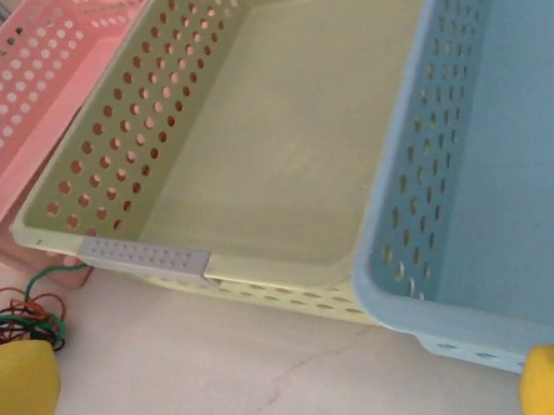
Query: Judging from the image, how far is pixel (438, 105) from pixel (298, 285)? (in millimeters) Roughly is fine. Return JSON.
Result: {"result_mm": 111}
Query: Depth-wise, which is further back, pixel (298, 285) or pixel (44, 379)? Return JSON.
Result: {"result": "pixel (298, 285)"}
Query: Depth check: is pixel (41, 11) in front of pixel (452, 295) from the camera's point of view? Return JSON.
Result: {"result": false}
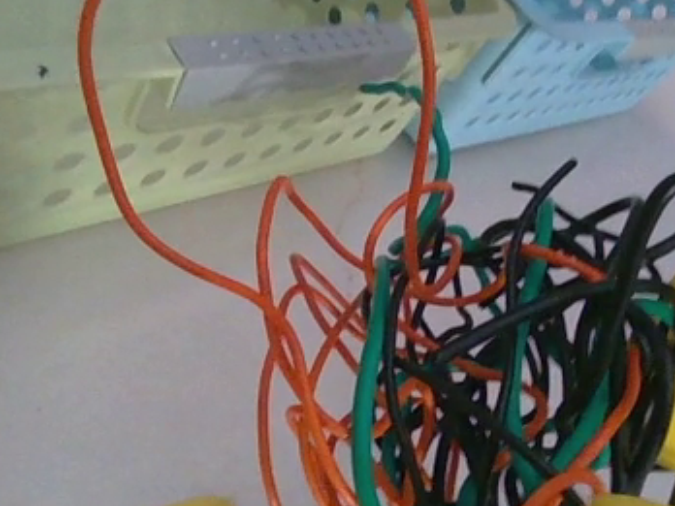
Query: Judging from the image, how far is pixel (225, 80) from pixel (563, 293)? (in millimeters) Roughly is fine. Return JSON.
Result: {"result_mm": 100}
Query: Depth-wise, which is further back, pixel (518, 349) or pixel (225, 80)? Return JSON.
Result: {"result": "pixel (225, 80)"}
Query: Depth check: is pixel (563, 293) in front of pixel (55, 392) from the camera's point of view? Return JSON.
Result: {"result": true}
